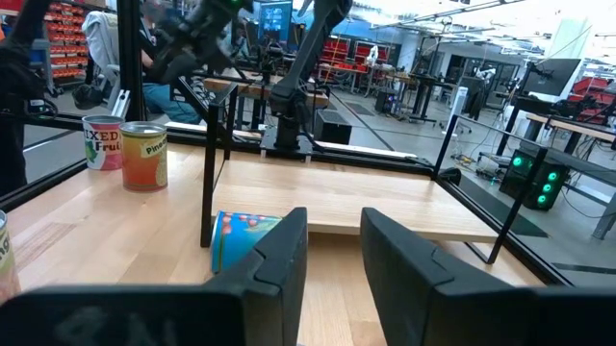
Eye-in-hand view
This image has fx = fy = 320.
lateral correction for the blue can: left
